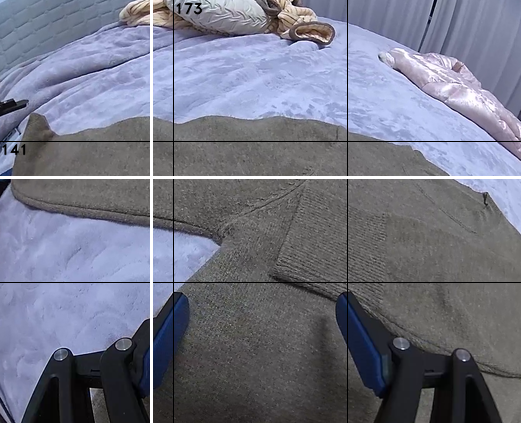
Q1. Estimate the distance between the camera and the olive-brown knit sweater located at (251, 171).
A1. roughly 192mm

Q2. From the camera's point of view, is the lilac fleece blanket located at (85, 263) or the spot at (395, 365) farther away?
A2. the lilac fleece blanket located at (85, 263)

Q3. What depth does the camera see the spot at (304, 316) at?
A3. roughly 129mm

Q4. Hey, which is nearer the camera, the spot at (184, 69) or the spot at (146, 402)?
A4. the spot at (146, 402)

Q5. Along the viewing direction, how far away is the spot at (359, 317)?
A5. roughly 83mm

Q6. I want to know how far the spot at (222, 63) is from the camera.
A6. roughly 392mm

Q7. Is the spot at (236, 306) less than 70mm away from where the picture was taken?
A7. nope

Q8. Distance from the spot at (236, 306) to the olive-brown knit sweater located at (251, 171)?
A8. roughly 108mm

